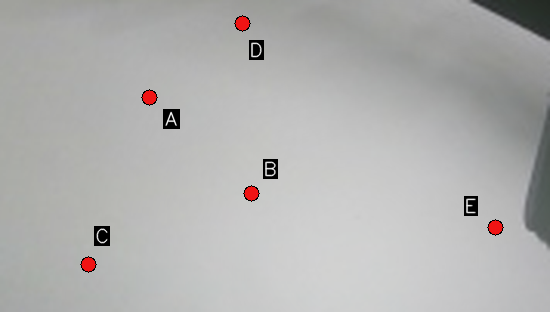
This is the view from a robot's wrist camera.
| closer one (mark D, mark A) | mark A |
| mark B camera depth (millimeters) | 283 |
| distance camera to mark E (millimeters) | 341 |
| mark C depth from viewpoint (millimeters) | 218 |
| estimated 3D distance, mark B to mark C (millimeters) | 85 |
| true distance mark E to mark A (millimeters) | 170 |
